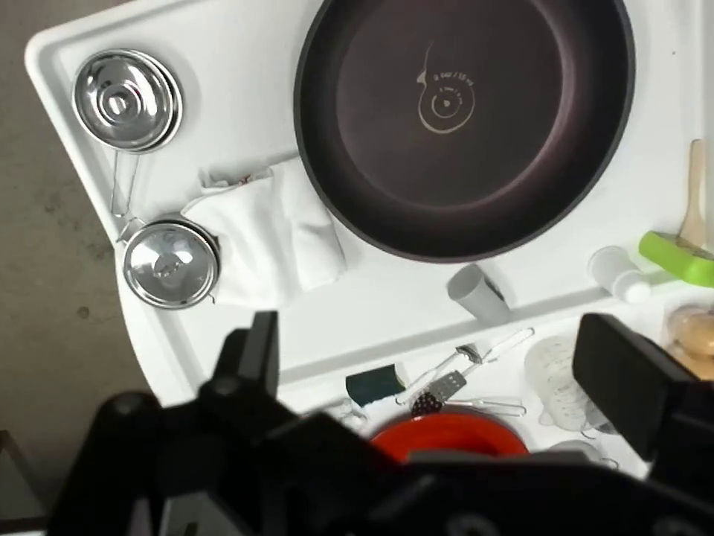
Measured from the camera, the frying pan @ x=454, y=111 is 22.2 inches away.
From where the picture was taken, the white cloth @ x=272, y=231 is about 22.5 inches away.
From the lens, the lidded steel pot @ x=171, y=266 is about 22.7 inches away.
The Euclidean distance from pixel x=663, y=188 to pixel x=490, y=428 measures 13.5 inches.
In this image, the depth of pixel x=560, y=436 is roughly 29.5 inches.
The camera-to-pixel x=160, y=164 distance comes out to 22.4 inches.
